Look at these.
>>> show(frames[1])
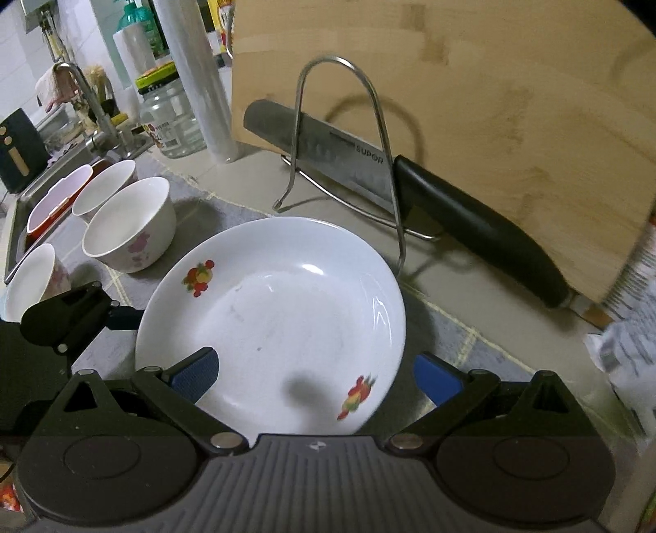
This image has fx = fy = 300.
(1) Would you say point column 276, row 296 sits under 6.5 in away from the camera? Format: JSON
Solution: {"result": false}
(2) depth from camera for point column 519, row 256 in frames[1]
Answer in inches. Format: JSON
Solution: {"result_in": 5.4}
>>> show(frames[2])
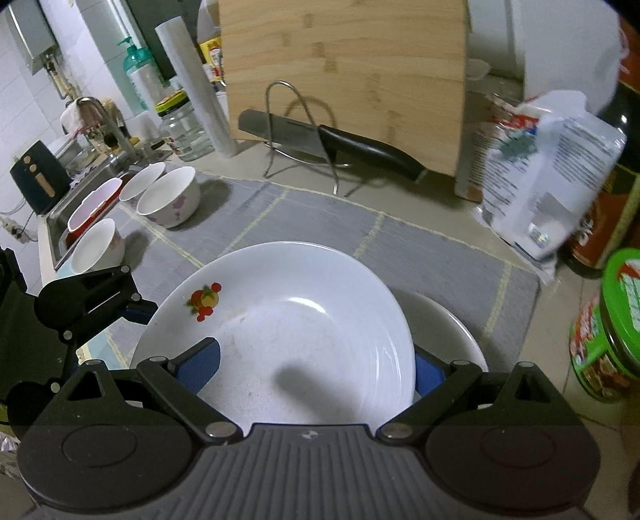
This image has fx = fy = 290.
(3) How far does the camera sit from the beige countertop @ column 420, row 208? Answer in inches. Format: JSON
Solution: {"result_in": 12.3}
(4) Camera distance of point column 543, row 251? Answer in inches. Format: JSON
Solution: {"result_in": 8.0}
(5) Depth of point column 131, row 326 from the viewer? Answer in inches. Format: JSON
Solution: {"result_in": 12.8}
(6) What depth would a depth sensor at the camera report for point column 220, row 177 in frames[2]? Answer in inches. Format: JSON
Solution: {"result_in": 19.1}
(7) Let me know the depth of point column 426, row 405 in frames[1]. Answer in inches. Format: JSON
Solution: {"result_in": 6.5}
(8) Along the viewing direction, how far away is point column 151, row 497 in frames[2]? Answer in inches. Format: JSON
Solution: {"result_in": 1.3}
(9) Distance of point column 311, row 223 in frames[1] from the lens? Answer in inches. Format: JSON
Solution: {"result_in": 8.8}
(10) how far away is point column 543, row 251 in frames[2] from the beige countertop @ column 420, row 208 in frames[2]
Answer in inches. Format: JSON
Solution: {"result_in": 5.8}
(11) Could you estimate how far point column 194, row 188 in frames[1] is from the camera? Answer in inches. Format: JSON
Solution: {"result_in": 13.6}
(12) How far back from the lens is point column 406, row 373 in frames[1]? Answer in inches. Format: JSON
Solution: {"result_in": 7.1}
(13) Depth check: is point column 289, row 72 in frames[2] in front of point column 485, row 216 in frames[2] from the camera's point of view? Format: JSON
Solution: {"result": false}
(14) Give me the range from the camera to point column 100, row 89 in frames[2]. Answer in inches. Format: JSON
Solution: {"result_in": 30.7}
